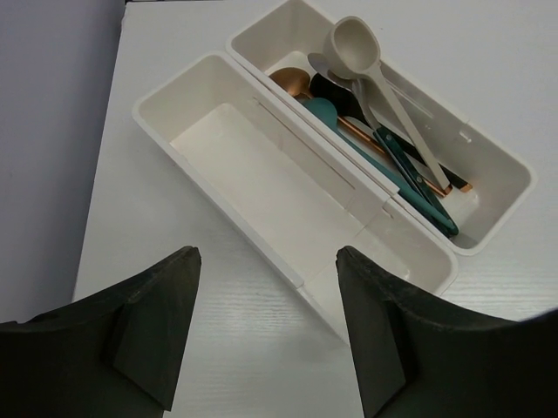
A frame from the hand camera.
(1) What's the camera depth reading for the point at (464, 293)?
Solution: 0.284 metres
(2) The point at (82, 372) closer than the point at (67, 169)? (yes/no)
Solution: yes
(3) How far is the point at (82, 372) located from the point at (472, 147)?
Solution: 0.306 metres
